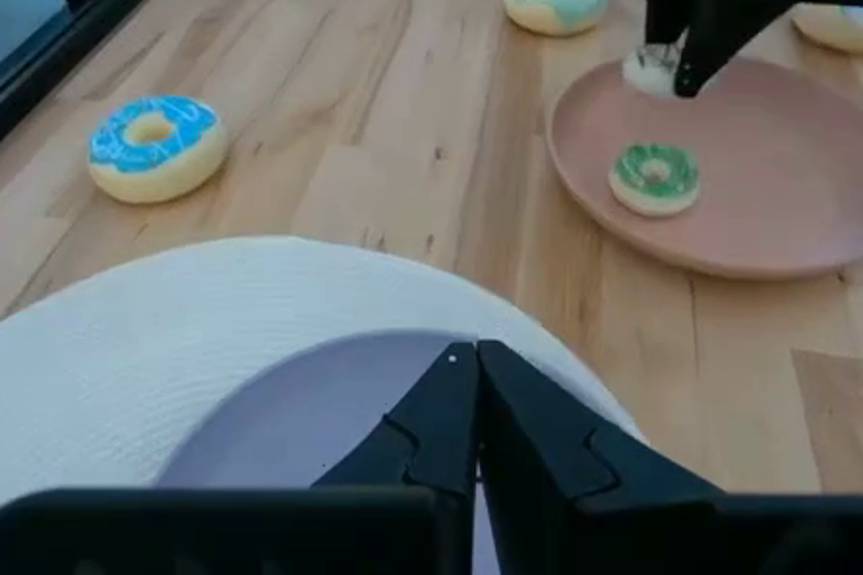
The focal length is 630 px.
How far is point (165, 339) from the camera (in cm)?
30.8
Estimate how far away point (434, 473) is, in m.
0.062
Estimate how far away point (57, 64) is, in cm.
47.6
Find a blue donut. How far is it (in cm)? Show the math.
Location: (132, 157)
Edges: (97, 164), (199, 100)
Span in the image = sqrt((199 - 97)^2 + (164 - 100)^2) = 120 px
Real span ≈ 7.3 cm
Distance from the camera = focal length * real span / span in the image = 630 * 7.3 / 120 = 38.3 cm
